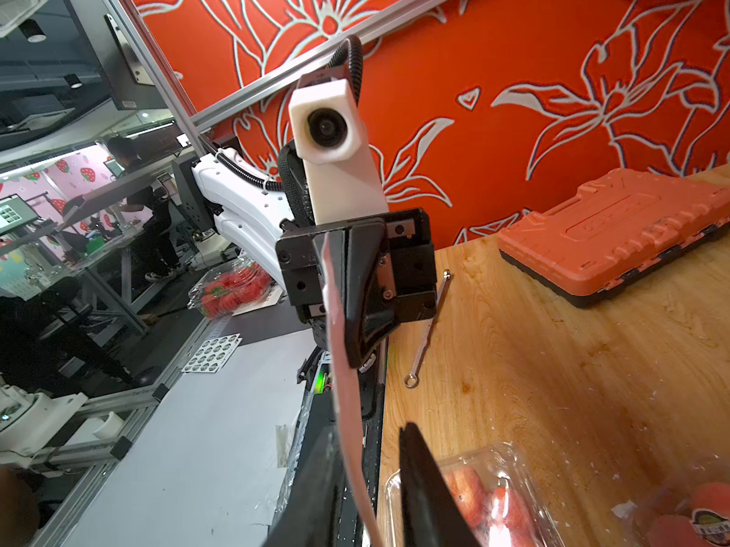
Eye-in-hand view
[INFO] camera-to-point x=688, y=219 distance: 16.0 in
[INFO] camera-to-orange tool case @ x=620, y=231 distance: 17.1 in
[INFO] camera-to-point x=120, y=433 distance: 24.7 in
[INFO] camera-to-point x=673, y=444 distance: 11.1 in
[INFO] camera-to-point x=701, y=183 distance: 17.4 in
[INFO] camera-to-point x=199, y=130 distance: 25.5 in
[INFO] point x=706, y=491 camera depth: 8.9 in
